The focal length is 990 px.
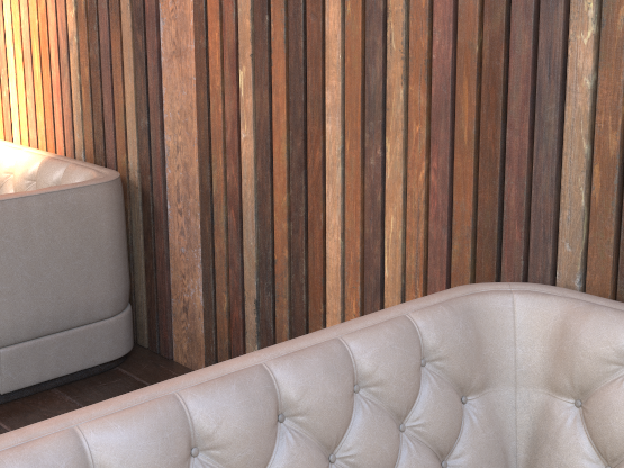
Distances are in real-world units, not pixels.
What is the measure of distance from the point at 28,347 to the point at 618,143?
2.54m

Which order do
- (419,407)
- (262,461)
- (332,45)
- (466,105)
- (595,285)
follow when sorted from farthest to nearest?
(332,45) → (466,105) → (595,285) → (419,407) → (262,461)

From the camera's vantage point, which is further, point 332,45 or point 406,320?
point 332,45

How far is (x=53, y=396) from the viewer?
163 inches

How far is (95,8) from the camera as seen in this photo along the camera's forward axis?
447 cm

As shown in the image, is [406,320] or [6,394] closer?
[406,320]

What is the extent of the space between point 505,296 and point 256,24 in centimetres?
150

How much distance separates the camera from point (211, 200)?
408 cm

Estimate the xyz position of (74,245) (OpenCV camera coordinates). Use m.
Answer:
(-0.99, 0.05, 4.14)

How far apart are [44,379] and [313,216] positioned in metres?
1.42

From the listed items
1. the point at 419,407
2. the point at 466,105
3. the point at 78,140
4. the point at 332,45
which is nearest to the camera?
the point at 419,407

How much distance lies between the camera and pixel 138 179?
4456 mm

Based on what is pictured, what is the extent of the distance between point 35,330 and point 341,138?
1579 mm

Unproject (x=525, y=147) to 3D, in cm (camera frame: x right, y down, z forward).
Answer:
(61, -25, 287)

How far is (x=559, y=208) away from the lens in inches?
113

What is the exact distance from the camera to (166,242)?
4.39 metres

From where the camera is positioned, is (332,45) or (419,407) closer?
(419,407)

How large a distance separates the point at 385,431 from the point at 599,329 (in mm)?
630

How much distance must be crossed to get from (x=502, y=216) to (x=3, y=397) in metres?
2.24

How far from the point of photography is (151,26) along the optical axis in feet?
13.7

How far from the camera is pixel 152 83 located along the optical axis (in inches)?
167

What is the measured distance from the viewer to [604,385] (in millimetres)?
2556

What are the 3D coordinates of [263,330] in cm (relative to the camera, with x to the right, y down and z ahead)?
(-19, 38, 396)
